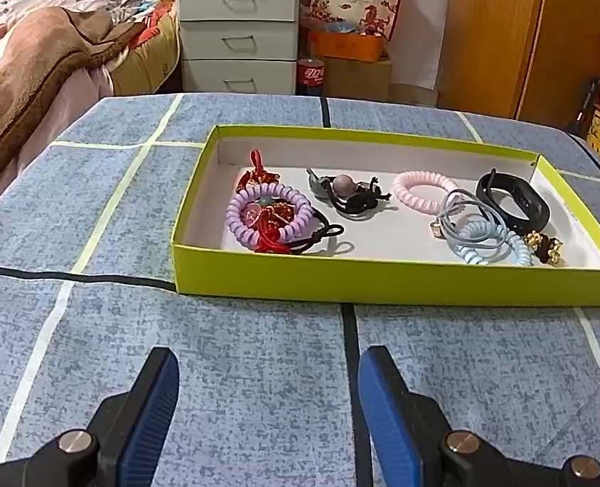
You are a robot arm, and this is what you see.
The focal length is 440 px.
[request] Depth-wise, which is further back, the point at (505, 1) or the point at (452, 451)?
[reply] The point at (505, 1)
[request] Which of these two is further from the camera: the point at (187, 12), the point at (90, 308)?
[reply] The point at (187, 12)
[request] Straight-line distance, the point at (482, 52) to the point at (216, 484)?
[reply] 142.5 centimetres
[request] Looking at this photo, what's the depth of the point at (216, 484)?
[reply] 15.1 centimetres
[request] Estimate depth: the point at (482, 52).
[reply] 122.3 centimetres
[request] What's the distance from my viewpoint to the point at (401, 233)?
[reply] 27.9 centimetres
